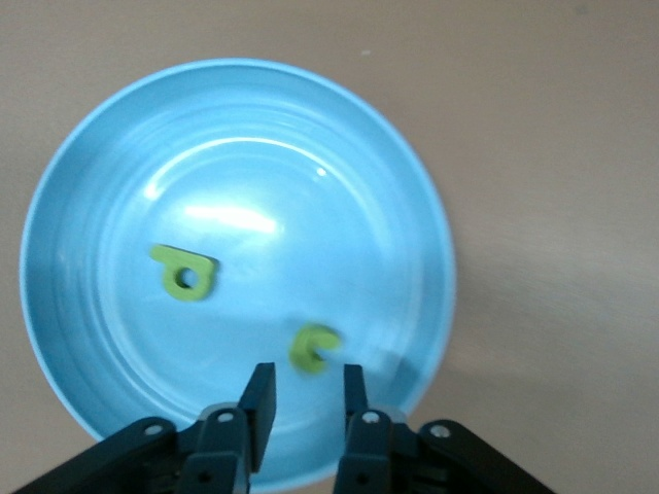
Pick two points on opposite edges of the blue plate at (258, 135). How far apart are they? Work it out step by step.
Physical size ≈ 19.8 cm
Opposite edges: (33, 197), (447, 338)
Apparent size = √((447 - 33)² + (338 - 197)²) = 437 px
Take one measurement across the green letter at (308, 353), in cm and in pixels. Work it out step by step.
Physical size ≈ 2.5 cm
Opposite edges: (298, 369), (327, 326)
Apparent size = √((327 - 298)² + (369 - 326)²) = 52 px
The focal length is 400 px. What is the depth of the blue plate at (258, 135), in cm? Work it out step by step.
Distance = focal length · physical size / apparent size = 400 · 19.8 / 437 = 18.1 cm
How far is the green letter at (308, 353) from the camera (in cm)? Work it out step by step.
Distance = focal length · physical size / apparent size = 400 · 2.5 / 52 = 19.2 cm
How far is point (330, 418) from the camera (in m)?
0.194
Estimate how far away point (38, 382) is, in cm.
21.1
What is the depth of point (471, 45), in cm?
20.0
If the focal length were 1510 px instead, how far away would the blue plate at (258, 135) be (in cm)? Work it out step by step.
Distance = focal length · physical size / apparent size = 1510 · 19.8 / 437 = 68.4 cm
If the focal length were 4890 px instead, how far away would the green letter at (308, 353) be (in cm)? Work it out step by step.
Distance = focal length · physical size / apparent size = 4890 · 2.5 / 52 = 235.1 cm
